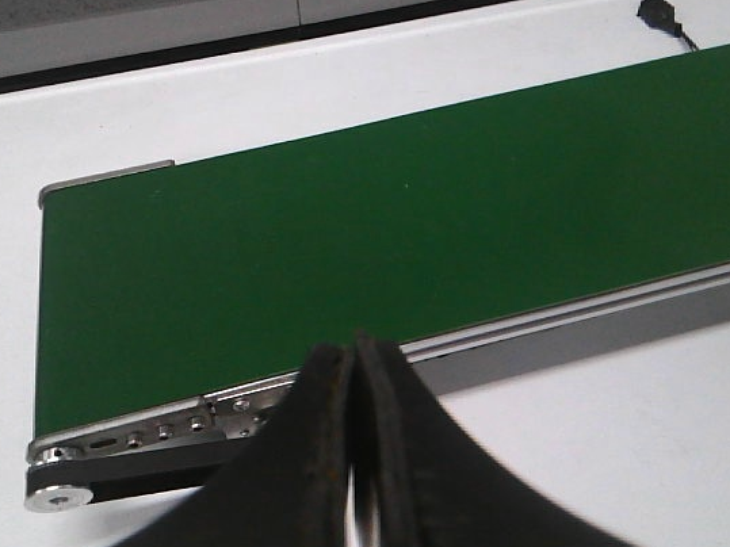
Find the distance between point (405, 485) and the camera.

73 mm.

For this photo, is point (62, 187) or point (76, 370) closer to the camera?

Point (76, 370).

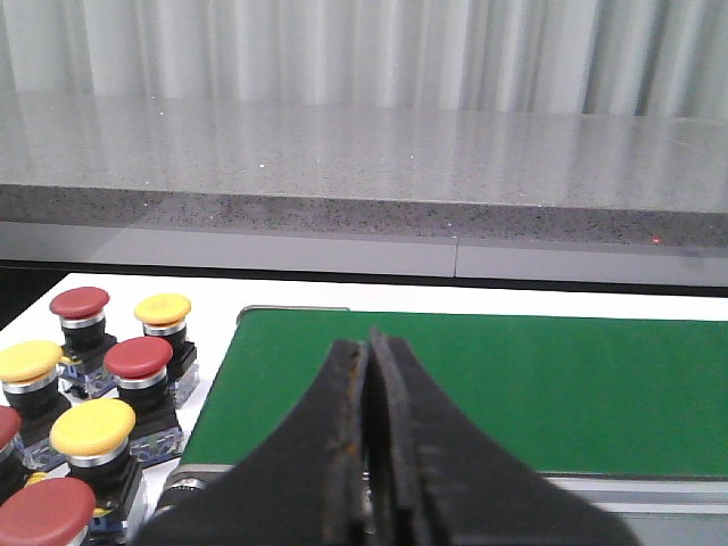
Find the distance between point (509, 487) and the camera.

65 mm.

For this photo, is point (361, 431) or point (123, 254) closer to the camera?

Point (361, 431).

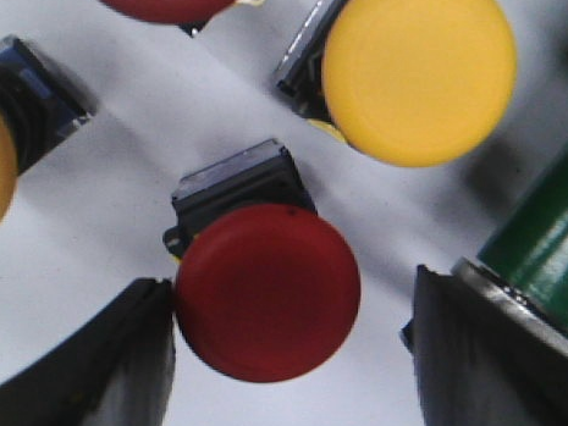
Find the distance between point (354, 75) and the camera.

112 mm.

For this photo, is point (235, 21) or point (487, 242) closer to the camera?

Point (487, 242).

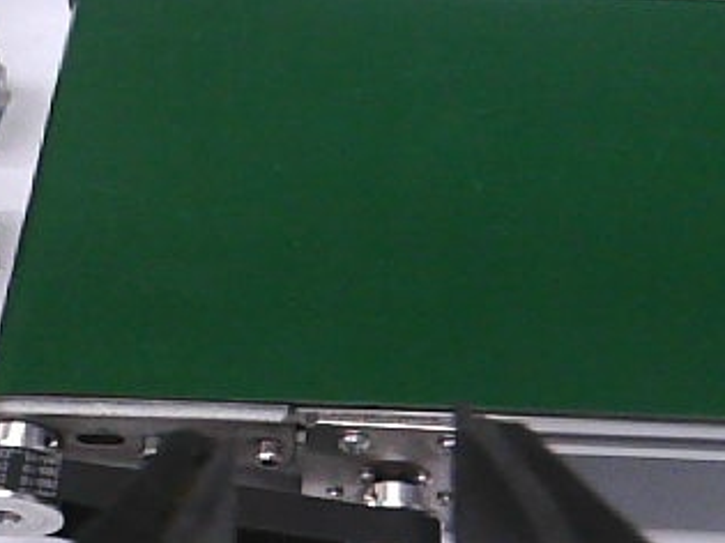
Find the distance between point (279, 357) and the camera.

287 mm.

For this photo, is point (585, 389) or point (654, 511) closer to the camera?

Point (585, 389).

